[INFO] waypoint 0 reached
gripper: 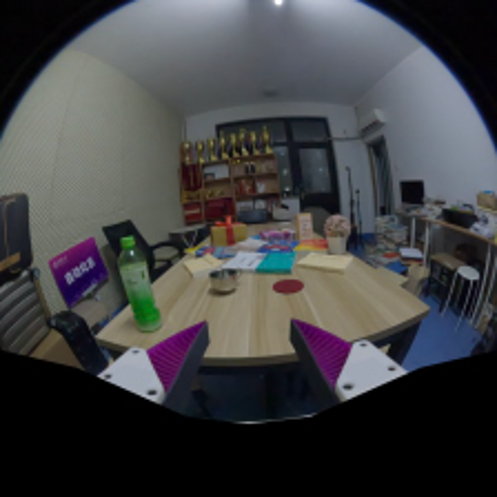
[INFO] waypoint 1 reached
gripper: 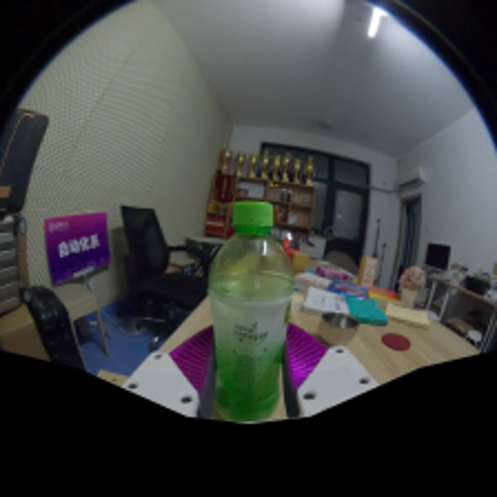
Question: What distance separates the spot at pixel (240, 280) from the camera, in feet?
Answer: ~0.3 feet

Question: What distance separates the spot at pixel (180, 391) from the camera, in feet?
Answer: ~0.2 feet

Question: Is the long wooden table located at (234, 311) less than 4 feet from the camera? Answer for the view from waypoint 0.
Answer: yes

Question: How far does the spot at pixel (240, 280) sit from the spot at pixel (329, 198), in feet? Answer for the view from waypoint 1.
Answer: ~12.4 feet

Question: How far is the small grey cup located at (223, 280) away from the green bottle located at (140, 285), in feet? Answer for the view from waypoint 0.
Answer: ~0.8 feet

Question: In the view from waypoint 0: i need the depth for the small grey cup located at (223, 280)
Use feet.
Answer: ~1.9 feet

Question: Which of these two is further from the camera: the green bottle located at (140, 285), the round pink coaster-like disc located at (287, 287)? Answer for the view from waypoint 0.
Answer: the round pink coaster-like disc

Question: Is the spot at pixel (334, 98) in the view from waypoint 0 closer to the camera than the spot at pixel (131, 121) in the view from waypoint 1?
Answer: no

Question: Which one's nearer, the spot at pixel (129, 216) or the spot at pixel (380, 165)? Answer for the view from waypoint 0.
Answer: the spot at pixel (129, 216)

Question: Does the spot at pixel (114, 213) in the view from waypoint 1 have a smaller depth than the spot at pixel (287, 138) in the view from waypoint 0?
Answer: yes

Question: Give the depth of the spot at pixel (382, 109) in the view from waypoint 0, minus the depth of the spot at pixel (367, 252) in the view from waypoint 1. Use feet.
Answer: -4.3 feet

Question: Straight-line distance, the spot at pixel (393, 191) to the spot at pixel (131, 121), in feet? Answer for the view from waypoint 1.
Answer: ~15.3 feet

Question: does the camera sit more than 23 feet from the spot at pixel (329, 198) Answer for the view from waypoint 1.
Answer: no

